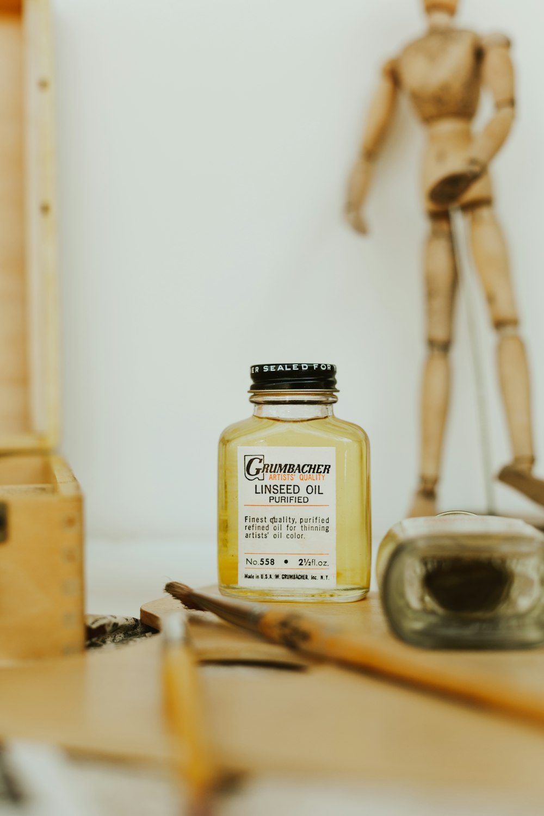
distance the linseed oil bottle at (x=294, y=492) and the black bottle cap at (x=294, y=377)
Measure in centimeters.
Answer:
4.4 cm.
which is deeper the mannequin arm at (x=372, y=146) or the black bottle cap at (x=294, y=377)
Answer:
The mannequin arm.
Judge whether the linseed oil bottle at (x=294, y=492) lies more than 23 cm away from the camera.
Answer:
Yes.
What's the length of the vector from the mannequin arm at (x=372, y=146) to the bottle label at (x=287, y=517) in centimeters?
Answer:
27.3 cm.
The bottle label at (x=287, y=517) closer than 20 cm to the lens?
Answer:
No.
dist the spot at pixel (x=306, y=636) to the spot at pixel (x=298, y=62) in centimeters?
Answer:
40.3 cm.
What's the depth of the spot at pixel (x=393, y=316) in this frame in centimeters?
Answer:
65.1 cm.
